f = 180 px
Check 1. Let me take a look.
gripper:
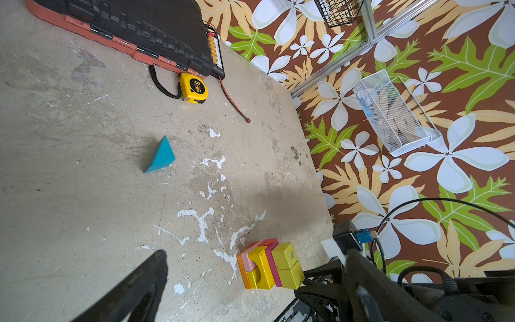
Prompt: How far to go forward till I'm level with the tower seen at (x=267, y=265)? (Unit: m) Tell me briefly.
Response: 0.141 metres more.

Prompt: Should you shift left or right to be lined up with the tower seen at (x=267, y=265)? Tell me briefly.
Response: Right, as far as I can tell.

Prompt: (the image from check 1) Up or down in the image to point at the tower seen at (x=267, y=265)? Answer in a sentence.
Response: Nudge it down.

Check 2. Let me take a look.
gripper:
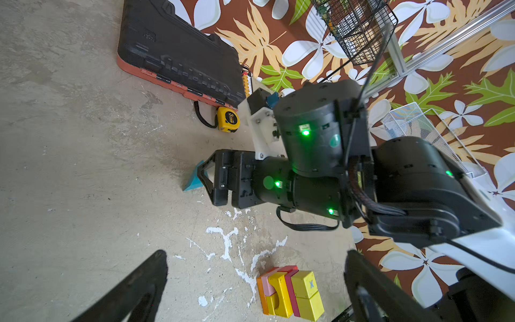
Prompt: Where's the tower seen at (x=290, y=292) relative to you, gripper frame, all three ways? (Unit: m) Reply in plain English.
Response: 0.061 metres to the right, 0.249 metres down and 0.122 metres forward, relative to the hand.

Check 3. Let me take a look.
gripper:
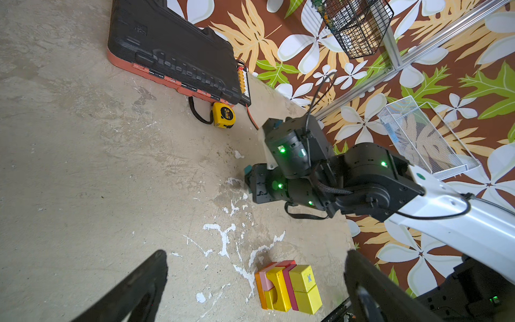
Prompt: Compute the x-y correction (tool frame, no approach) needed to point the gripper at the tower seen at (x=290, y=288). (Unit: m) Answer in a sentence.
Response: Move the gripper 0.061 metres to the right and 0.240 metres down.

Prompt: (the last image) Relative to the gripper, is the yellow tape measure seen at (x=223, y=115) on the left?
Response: yes

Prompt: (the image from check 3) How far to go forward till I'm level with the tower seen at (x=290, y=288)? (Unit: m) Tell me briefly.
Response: 0.124 metres.

